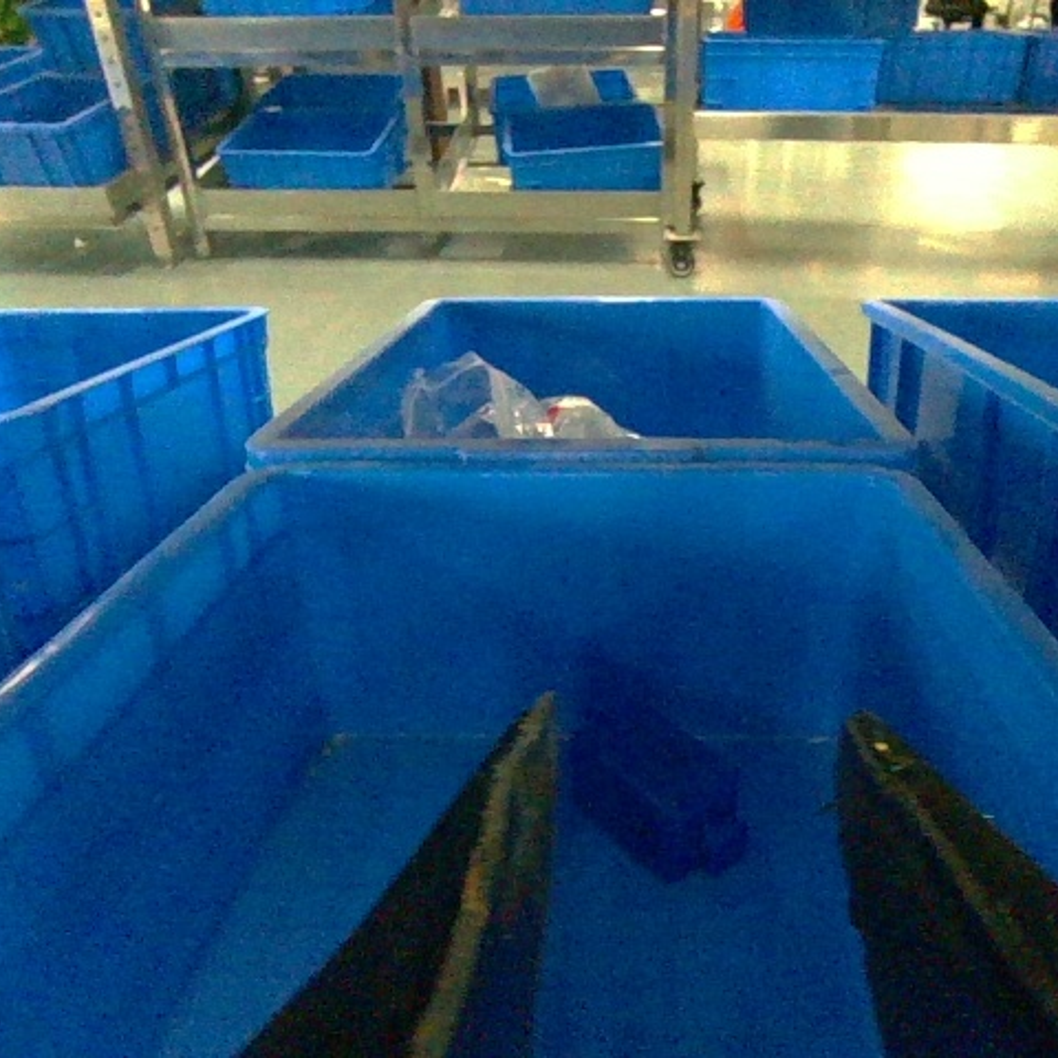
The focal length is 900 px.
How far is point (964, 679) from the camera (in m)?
0.317
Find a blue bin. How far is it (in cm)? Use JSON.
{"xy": [735, 362], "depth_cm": 86.7}
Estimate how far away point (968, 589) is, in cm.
31.6
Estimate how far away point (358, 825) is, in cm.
42.4
